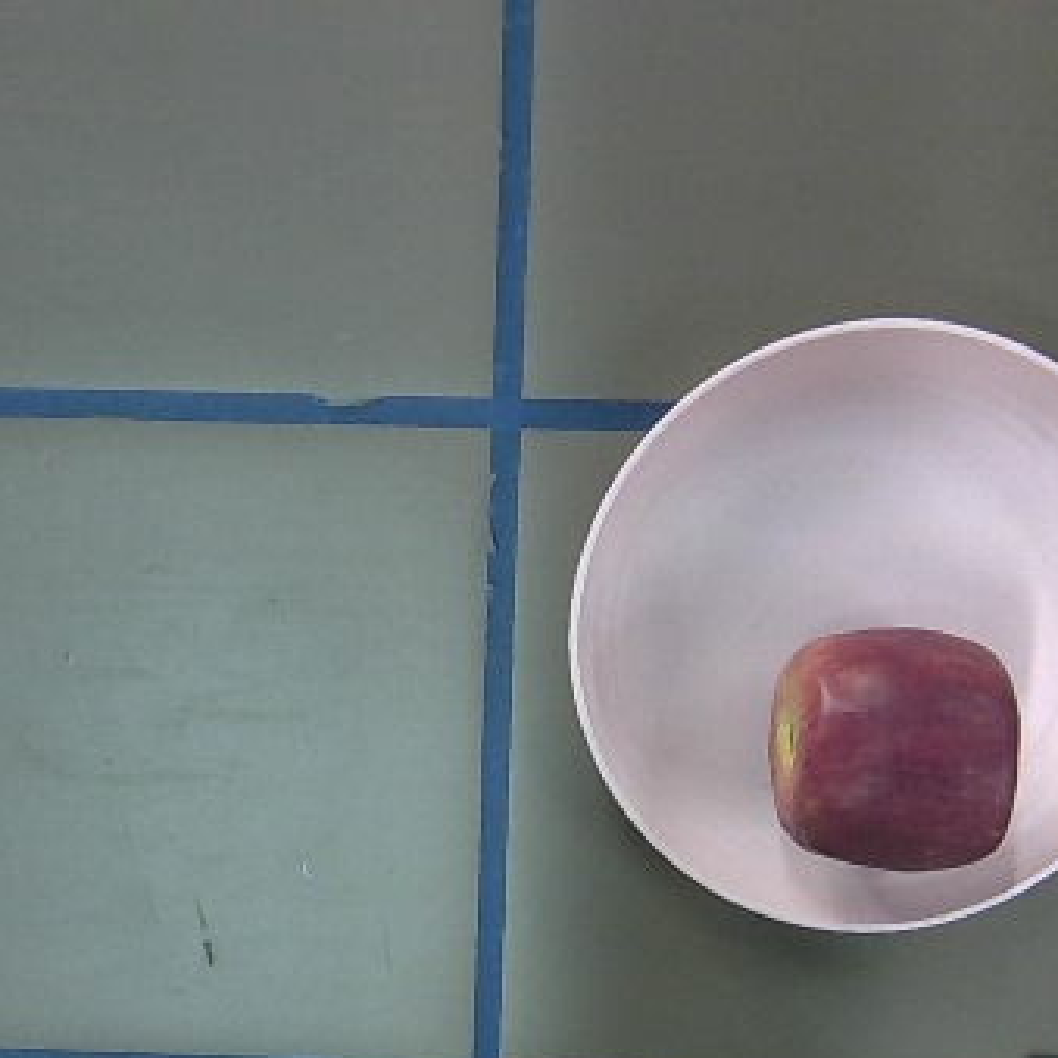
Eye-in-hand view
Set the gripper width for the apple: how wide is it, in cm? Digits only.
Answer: 7.2
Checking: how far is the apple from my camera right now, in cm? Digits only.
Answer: 41.8
